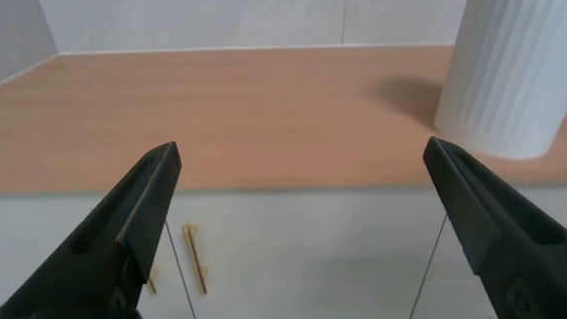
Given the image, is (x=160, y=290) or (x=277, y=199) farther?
(x=160, y=290)

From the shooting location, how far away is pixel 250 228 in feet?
1.531

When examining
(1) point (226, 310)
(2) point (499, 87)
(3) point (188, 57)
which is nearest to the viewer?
(2) point (499, 87)

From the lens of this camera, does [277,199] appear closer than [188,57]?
Yes

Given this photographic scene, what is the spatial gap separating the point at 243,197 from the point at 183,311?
316 millimetres

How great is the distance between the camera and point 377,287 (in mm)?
567

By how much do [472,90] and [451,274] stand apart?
0.316m

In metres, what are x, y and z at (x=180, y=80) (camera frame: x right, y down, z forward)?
(-0.221, -0.169, 0.701)

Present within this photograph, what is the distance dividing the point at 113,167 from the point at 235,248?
20.6 cm

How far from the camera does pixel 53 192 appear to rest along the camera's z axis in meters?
0.404

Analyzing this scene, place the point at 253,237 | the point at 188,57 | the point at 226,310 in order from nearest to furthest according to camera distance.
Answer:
the point at 253,237
the point at 226,310
the point at 188,57

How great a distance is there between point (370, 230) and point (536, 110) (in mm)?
257

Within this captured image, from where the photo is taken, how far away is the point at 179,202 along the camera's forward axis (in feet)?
1.403

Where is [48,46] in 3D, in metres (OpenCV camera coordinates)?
(-0.615, -0.295, 0.848)

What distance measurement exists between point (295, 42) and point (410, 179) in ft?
2.039

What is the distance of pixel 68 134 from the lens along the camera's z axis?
50.0 cm

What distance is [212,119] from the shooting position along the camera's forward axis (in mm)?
537

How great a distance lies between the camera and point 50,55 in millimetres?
856

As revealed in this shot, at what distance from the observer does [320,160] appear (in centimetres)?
43.2

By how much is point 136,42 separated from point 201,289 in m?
0.693

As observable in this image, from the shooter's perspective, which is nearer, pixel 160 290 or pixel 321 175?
pixel 321 175

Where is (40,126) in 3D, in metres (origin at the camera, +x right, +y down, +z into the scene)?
(-0.395, -0.053, 0.525)

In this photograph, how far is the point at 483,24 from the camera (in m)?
0.389
